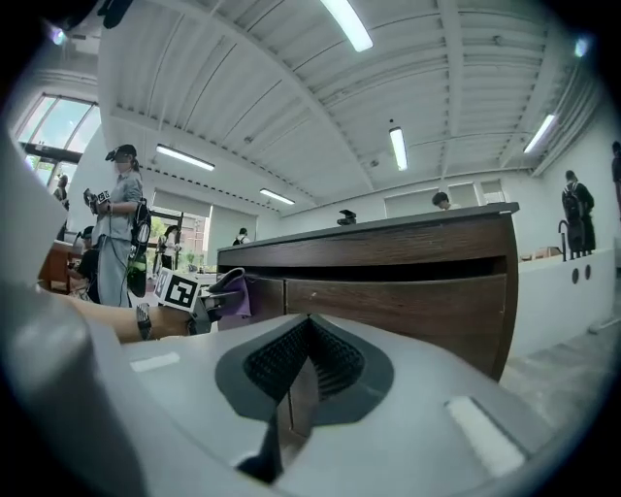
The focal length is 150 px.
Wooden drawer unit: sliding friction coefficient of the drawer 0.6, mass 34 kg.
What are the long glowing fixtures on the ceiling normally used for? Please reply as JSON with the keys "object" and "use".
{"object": "ceiling lights", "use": "lighting up the room"}

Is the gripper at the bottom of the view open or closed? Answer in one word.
Closed

The spot at x=337, y=209 is further than the spot at x=381, y=235 by how much? Roughly is fine.
~4.5 m

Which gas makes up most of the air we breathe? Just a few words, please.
Nitrogen gas

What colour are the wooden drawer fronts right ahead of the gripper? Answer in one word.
Brown

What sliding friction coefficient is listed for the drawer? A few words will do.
0.6

Work out how far the spot at x=359, y=179 is from the camera's viewpoint. Roughly is fine.
~3.7 m

how far between the spot at x=337, y=209 and the spot at pixel x=243, y=300
Roughly is fine.
~4.7 m

In terms of depth, which comes first from the camera: the spot at pixel x=243, y=300 or the spot at x=415, y=145?
the spot at pixel x=243, y=300

